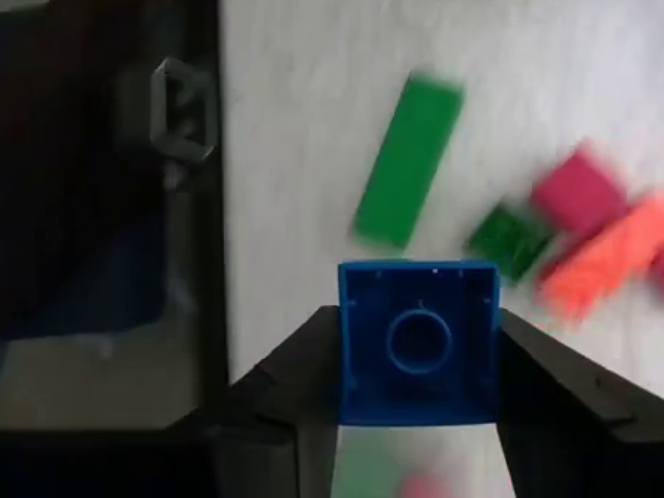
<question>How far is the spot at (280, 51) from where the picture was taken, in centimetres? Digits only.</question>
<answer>27.6</answer>
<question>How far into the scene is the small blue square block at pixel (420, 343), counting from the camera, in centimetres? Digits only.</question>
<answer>9.5</answer>
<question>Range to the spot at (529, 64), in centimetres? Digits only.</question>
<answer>23.3</answer>
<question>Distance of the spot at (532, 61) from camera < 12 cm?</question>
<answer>Nope.</answer>
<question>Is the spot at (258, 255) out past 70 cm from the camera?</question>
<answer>Nope.</answer>
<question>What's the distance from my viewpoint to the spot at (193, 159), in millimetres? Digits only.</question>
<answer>265</answer>
